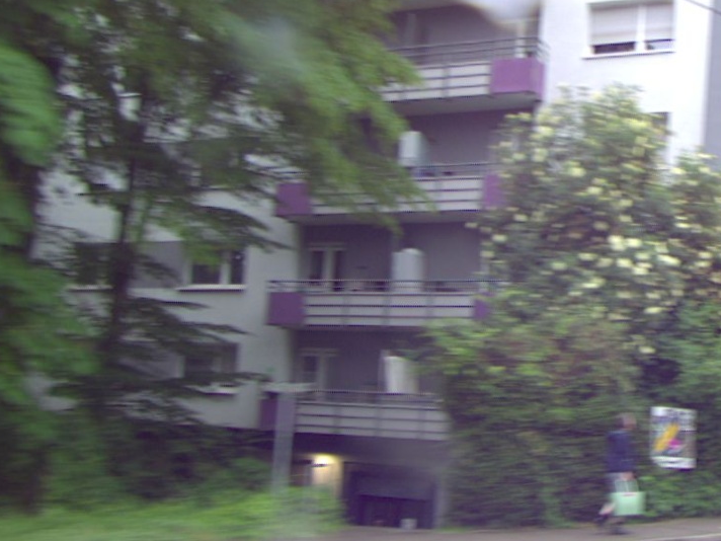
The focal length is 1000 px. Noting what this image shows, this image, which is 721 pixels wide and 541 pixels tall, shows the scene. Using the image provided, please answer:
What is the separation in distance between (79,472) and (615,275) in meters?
9.47

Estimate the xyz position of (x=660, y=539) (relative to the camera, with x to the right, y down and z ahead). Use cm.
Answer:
(407, 351, 1299)

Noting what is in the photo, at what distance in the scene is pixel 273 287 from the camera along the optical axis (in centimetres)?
2713

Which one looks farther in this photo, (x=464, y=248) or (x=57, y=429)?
(x=464, y=248)

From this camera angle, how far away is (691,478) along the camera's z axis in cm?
1659

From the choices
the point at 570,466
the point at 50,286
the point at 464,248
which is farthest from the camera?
the point at 464,248

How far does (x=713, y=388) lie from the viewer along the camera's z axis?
54.1 feet

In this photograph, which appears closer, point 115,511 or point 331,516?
point 115,511

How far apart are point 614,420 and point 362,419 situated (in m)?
11.7

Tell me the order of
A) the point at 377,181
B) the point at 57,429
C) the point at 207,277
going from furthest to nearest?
the point at 207,277 → the point at 377,181 → the point at 57,429

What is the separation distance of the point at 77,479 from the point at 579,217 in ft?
31.6

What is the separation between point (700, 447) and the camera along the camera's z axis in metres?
16.9

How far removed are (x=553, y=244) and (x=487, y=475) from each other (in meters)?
4.77

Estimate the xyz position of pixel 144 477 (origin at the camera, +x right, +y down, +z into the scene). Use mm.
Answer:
(-4105, 3888, 20321)

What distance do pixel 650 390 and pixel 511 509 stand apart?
4.12m

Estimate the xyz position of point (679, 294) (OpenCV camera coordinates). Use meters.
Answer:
(5.91, 0.35, 18.05)

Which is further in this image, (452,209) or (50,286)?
(452,209)

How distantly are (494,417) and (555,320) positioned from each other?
1.90 metres

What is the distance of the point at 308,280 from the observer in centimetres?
2793

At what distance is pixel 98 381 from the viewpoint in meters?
19.6

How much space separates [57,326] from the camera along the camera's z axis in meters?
16.3

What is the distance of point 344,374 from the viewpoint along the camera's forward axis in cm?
2678

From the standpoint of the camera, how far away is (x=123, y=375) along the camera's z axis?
64.8ft
